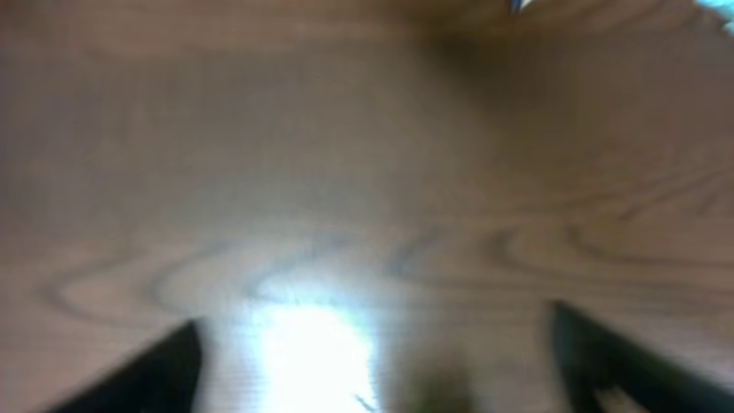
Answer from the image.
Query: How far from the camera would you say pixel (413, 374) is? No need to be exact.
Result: 14in
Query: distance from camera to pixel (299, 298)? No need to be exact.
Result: 14in
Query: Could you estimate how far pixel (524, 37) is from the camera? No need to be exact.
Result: 13in
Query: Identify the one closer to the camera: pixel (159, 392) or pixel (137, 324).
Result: pixel (159, 392)
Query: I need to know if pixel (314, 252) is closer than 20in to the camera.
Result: yep
